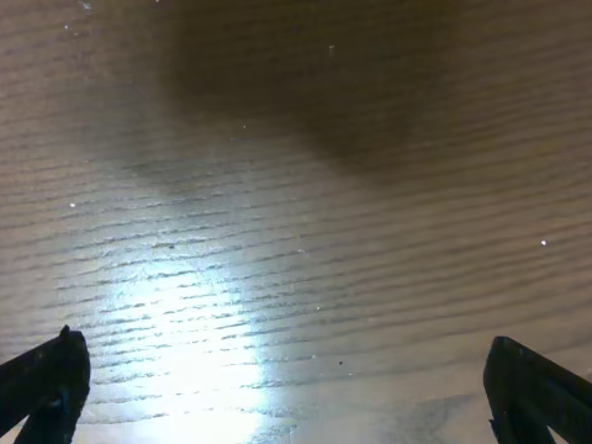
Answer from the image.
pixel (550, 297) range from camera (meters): 0.168
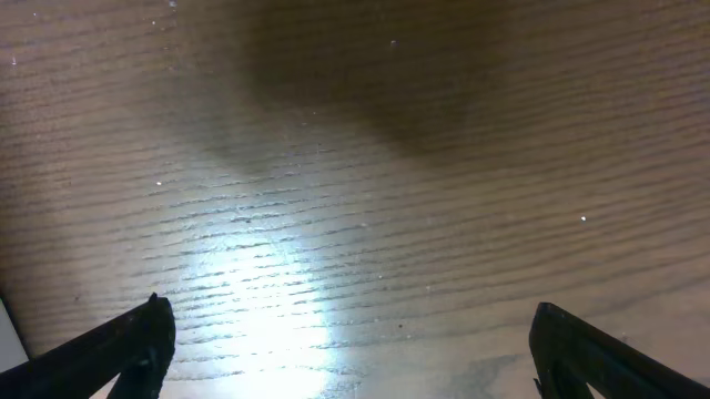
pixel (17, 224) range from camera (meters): 0.142
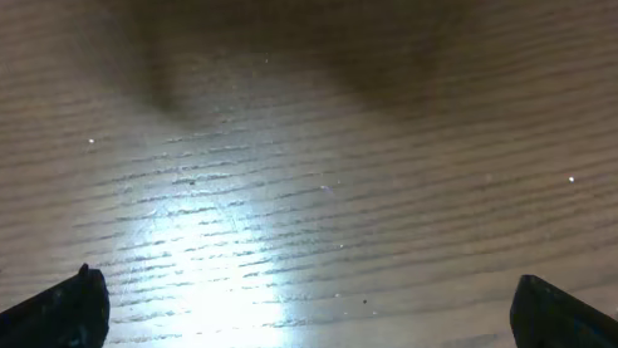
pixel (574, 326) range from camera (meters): 0.075
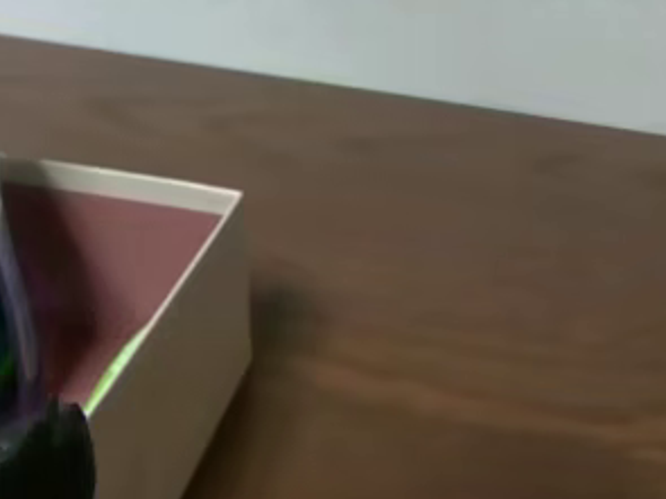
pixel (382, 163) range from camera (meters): 0.510
